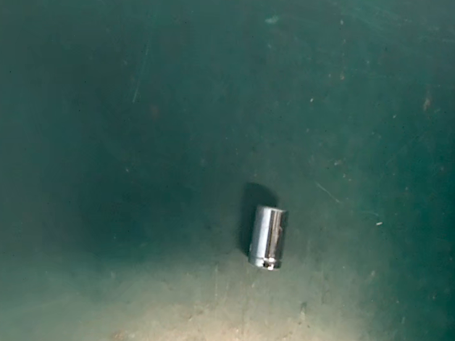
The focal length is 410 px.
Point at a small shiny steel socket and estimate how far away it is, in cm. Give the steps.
Pixel: (271, 217)
Opposite edges: (263, 268), (271, 207)
Apparent size = √((271 − 263)² + (268 − 207)²) = 62 px
True size ≈ 2.1 cm
Distance = focal length × true size ÷ apparent size = 410 × 2.1 ÷ 62 = 13.9 cm
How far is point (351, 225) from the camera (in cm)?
16.2
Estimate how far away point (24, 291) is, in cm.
14.5
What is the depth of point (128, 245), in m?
0.149
